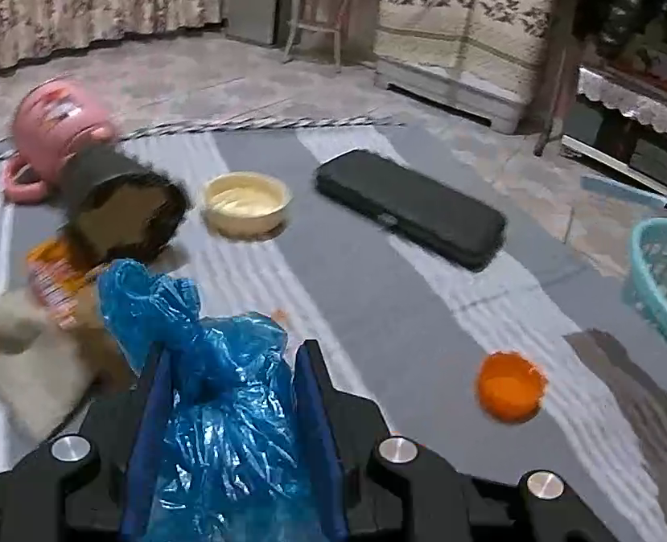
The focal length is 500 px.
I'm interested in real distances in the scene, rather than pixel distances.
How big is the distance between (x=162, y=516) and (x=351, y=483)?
0.052 m

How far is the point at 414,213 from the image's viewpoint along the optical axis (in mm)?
374

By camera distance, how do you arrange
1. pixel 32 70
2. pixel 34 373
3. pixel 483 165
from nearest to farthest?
pixel 34 373 < pixel 483 165 < pixel 32 70

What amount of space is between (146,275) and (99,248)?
172 mm

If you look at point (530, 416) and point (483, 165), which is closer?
point (530, 416)

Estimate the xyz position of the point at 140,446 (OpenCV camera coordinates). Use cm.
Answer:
(-3.1, 3.1, 7.6)

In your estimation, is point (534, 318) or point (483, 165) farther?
point (483, 165)

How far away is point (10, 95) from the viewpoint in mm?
1672

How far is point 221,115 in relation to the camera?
1745mm

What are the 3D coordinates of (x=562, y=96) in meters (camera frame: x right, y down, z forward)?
(1.097, -0.765, 2.032)

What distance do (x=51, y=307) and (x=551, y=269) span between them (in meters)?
0.354

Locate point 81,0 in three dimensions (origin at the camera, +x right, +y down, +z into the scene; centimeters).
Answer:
(-124.5, -140.4, 204.5)

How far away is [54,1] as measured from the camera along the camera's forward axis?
75.50 inches

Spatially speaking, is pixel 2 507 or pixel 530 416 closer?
pixel 2 507

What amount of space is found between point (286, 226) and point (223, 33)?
2946mm

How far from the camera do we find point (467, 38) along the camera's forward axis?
76.66 inches

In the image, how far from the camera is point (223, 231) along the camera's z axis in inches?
13.36

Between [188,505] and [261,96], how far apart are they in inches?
79.93

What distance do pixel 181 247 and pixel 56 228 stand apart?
9.2 centimetres

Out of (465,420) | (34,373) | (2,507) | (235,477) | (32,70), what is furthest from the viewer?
(32,70)

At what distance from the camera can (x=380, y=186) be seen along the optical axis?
397 mm

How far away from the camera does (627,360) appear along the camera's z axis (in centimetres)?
30.1

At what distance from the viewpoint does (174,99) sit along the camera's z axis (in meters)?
1.812
